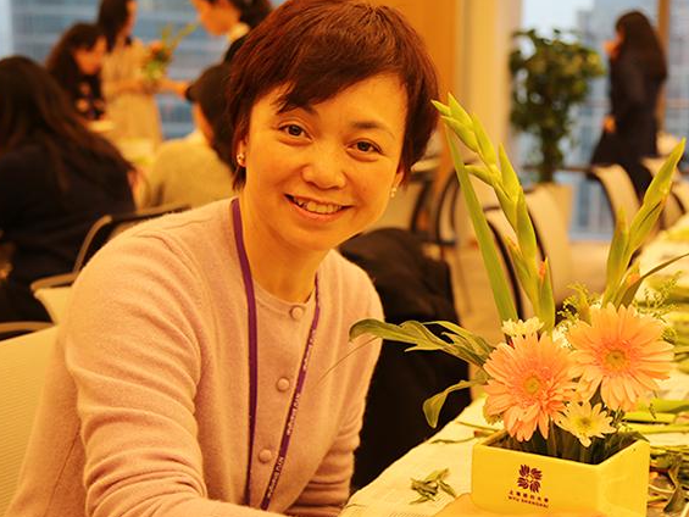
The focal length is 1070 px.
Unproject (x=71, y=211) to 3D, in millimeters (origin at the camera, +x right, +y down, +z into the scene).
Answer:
(-880, -152, 3523)

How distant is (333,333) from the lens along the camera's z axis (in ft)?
5.03

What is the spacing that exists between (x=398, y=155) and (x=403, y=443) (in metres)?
1.01

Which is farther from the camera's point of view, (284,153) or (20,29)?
(20,29)

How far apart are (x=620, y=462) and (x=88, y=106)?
567cm

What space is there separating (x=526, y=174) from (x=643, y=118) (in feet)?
6.04

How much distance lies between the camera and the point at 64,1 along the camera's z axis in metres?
10.0

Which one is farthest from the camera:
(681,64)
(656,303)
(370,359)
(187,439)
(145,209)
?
(681,64)

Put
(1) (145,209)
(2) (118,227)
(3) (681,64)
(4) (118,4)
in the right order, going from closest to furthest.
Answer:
(2) (118,227) < (1) (145,209) < (4) (118,4) < (3) (681,64)

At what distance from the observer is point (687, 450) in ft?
4.45

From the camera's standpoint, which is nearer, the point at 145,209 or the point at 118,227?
the point at 118,227

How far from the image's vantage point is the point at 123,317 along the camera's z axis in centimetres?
124

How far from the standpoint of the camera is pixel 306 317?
4.84 feet

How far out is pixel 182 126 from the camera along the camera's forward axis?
10082 mm

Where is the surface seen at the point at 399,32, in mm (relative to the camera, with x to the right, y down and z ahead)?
(69, -283, 1331)

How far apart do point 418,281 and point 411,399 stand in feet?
0.87

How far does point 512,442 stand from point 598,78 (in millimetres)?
7693

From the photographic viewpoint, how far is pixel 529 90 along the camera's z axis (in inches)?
326

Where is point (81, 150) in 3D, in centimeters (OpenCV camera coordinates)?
(-84, -35, 350)

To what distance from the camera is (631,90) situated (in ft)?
23.2

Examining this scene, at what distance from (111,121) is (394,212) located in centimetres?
249

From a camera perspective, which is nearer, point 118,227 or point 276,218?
point 276,218

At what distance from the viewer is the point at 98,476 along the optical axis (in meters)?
1.19
